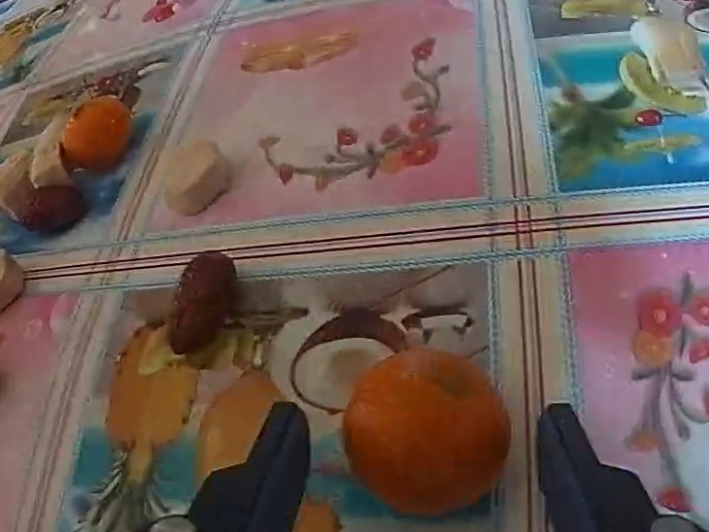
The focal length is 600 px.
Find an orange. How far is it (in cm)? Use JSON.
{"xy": [426, 426], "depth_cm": 10.9}
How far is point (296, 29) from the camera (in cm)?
25.6
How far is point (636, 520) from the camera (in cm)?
7.9
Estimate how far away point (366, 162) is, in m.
0.196
